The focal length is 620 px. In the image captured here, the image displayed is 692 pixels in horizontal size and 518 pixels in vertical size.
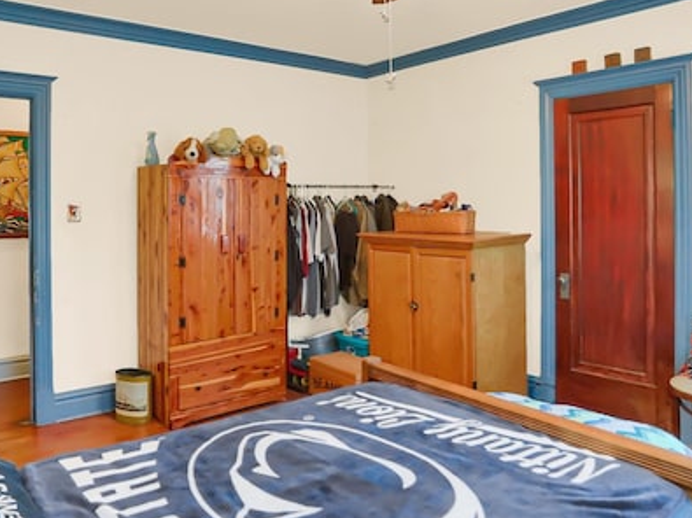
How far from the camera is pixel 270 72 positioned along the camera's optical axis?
192 inches

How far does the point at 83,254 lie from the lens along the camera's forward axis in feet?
13.3

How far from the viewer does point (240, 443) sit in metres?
1.84

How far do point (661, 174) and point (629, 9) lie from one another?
3.31 feet

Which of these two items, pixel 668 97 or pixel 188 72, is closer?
pixel 668 97

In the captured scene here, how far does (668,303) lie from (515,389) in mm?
1093

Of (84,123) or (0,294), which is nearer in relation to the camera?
(84,123)

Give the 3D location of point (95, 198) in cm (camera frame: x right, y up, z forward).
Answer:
(-167, 40, 407)

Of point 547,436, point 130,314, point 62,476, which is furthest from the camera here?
point 130,314

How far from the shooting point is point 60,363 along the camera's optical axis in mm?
3995

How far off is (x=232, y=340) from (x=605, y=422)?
2643 millimetres

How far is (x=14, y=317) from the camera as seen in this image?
5.00 metres

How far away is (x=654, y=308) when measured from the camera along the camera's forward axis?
3.73 metres

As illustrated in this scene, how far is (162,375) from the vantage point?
4017 millimetres

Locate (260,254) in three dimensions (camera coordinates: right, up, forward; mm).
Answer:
(-612, 34, 4375)

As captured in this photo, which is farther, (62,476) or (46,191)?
(46,191)

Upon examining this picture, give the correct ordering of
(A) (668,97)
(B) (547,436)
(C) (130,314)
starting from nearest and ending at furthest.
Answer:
1. (B) (547,436)
2. (A) (668,97)
3. (C) (130,314)

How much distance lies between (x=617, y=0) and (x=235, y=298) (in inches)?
121

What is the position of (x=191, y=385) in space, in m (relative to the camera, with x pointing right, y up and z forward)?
(-1.01, -0.82, 4.04)

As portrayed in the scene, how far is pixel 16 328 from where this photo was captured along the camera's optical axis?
16.5ft

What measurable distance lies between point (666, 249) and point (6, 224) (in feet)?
15.6

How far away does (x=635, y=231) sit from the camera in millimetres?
3795

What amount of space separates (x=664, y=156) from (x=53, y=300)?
3.84 meters
